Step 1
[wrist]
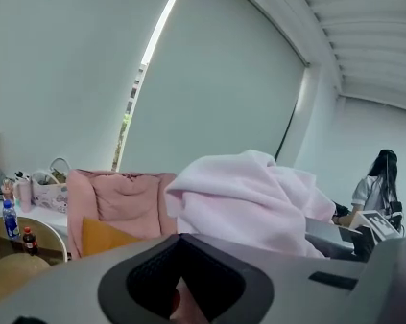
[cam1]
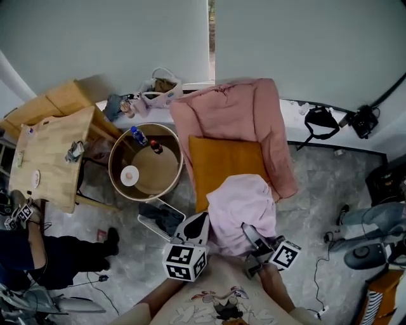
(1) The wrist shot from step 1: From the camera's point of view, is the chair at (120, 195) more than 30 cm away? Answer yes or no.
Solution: Yes.
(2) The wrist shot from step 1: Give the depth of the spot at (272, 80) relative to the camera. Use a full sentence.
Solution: Measured from the camera, the spot at (272, 80) is 130.3 cm away.
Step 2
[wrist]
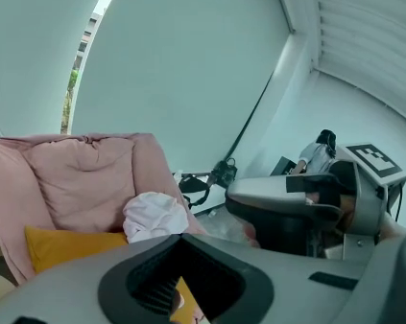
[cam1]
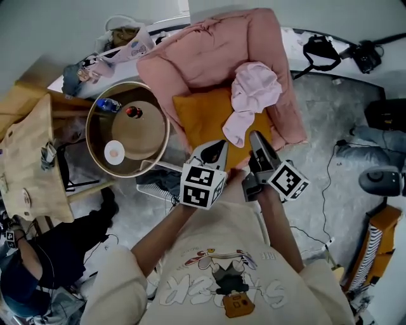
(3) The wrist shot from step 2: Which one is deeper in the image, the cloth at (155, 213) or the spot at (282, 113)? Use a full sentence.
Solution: Depth comparison of the spot at (282, 113) and the cloth at (155, 213): the farther is the spot at (282, 113).
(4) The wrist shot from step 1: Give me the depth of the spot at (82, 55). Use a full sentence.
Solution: Measured from the camera, the spot at (82, 55) is 55.1 cm away.
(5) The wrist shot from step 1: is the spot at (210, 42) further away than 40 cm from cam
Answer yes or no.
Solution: Yes.
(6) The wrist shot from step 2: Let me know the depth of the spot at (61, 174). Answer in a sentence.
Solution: The distance from the camera to the spot at (61, 174) comes out to 26.7 cm.
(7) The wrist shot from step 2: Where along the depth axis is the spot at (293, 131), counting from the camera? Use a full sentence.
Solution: Seen from the camera, the spot at (293, 131) lies at a depth of 225.1 cm.
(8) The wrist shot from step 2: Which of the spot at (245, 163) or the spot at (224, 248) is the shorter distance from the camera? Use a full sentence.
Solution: Comparing the spot at (245, 163) and the spot at (224, 248), the smaller distance from the camera belongs to the spot at (224, 248).
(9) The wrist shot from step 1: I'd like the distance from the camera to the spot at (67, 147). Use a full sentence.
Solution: The spot at (67, 147) lies at roughly 69.8 cm from the camera.
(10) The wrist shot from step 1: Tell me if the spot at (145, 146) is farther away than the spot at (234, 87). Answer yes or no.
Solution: No.
